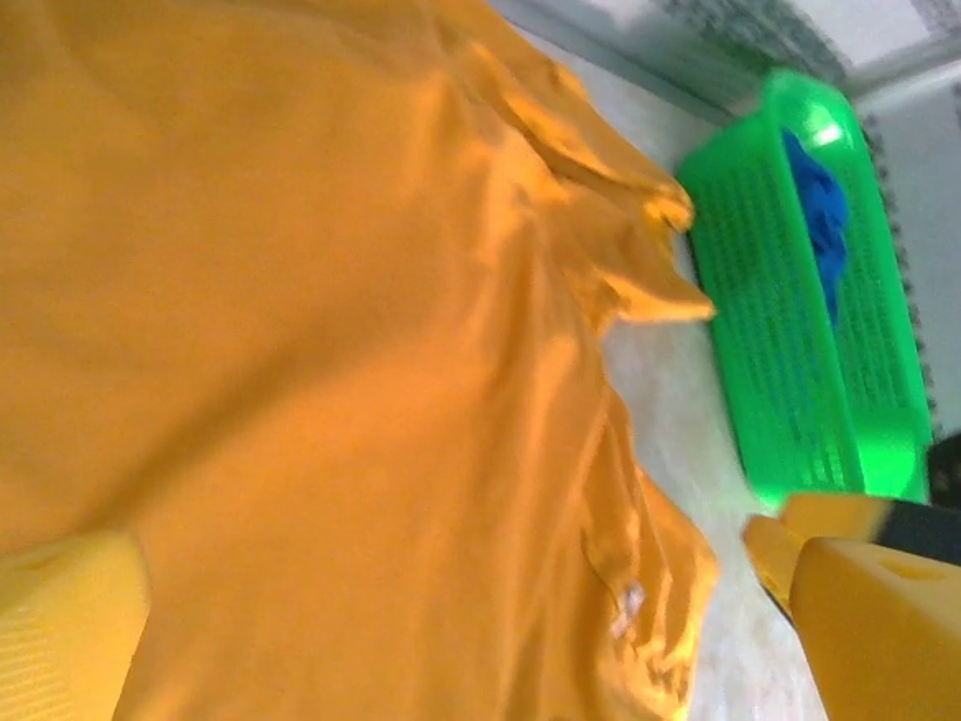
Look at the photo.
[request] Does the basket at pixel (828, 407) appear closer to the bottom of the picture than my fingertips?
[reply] no
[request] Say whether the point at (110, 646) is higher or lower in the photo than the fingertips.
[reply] lower
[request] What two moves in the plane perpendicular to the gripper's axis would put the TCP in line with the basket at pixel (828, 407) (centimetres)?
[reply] 25.6cm right / 17.8cm down
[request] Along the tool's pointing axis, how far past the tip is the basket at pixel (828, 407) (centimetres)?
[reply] 32.1cm
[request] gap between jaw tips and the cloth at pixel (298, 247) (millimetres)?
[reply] 204mm
